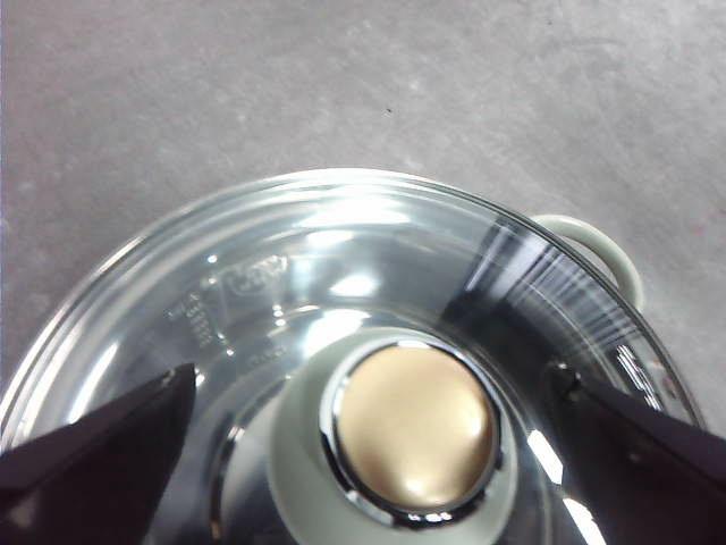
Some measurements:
Query: Am I to the right of the lid at (284, 267), meaning I should slide left? Answer yes or no.
Result: Yes.
Query: How far should the end effector advance along its axis to be level with the lid at (284, 267)? Use inches.
Result: The lid at (284, 267): 3.8 inches.
